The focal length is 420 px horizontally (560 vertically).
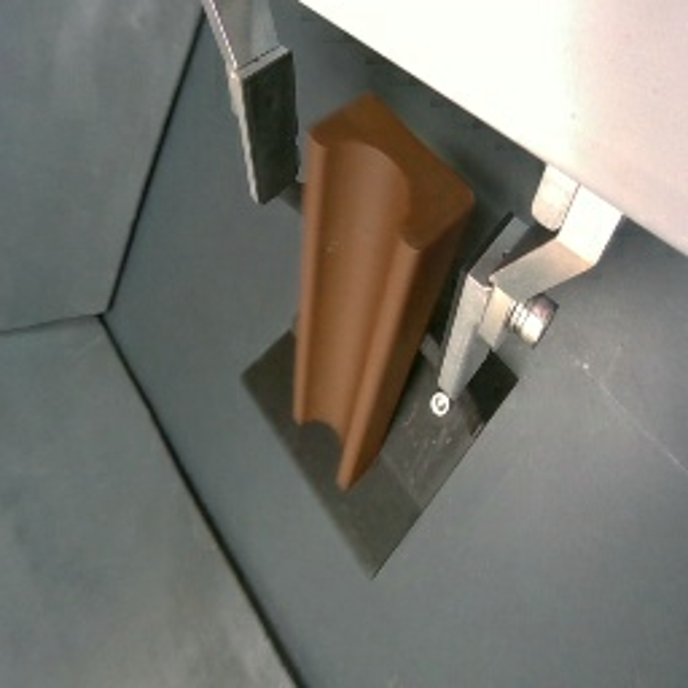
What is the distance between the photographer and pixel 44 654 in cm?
30.4

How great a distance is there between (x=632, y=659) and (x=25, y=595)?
398 mm

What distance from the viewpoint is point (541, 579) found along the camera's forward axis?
214mm

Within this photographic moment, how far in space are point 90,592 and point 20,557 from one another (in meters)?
0.06

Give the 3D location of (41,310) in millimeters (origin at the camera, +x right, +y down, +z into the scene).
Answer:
(-275, -23, 388)

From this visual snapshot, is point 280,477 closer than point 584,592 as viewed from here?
No

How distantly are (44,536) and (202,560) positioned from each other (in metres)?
0.13

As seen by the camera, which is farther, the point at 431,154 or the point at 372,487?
the point at 372,487

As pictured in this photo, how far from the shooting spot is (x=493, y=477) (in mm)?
223

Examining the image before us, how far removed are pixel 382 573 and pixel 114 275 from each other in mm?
302

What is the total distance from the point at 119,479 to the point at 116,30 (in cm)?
26.1

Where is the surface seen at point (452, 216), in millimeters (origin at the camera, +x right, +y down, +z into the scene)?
(33, -27, 119)

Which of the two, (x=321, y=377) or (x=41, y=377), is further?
(x=41, y=377)

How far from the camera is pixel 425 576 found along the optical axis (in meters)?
0.25

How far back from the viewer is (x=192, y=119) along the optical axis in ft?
1.05

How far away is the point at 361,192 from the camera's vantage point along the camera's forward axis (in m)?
0.14

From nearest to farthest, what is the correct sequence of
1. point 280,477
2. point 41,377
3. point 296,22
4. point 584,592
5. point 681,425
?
1. point 681,425
2. point 584,592
3. point 296,22
4. point 280,477
5. point 41,377

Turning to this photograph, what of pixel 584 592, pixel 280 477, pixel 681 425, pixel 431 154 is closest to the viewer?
pixel 431 154

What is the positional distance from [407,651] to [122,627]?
0.692ft

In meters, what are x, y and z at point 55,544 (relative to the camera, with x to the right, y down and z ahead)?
(-0.224, 0.120, 0.331)

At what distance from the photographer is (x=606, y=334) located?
7.51 inches

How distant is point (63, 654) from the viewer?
304 millimetres

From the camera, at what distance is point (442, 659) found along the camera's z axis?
246mm
